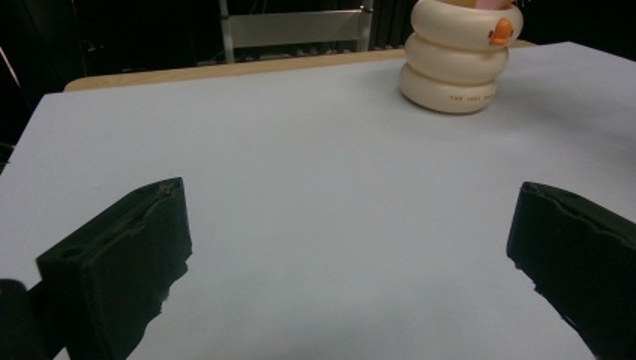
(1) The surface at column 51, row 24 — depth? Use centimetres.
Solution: About 104.9cm.
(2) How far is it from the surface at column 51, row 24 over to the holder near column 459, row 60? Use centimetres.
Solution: About 130.5cm.
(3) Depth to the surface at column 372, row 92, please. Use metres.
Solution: About 0.374m.
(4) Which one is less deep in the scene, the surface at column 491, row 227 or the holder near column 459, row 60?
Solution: The surface at column 491, row 227.
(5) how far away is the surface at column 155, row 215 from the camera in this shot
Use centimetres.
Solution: About 7.3cm.
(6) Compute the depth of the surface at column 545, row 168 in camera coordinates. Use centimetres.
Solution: About 27.1cm.
